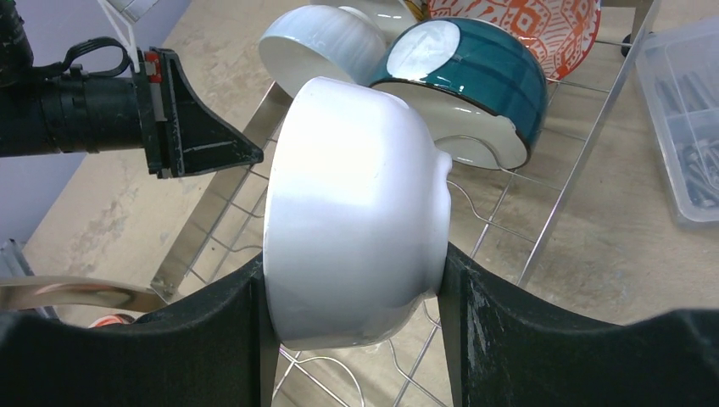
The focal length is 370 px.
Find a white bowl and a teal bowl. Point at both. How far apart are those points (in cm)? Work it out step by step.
White bowl: at (358, 207), depth ≈ 10.4 cm
Teal bowl: at (458, 68), depth ≈ 18.4 cm
Offset in the image plane ≈ 8.5 cm
Depth offset = 18.4 - 10.4 = 8.0 cm
Total distance = √(offset in the image plane² + depth offset²) = √(8.5² + 8.0²) = 11.7 cm
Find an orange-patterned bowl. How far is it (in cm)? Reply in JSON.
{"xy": [553, 25], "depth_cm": 25.2}
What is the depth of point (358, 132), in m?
0.11
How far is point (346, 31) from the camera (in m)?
0.26
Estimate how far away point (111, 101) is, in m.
0.26
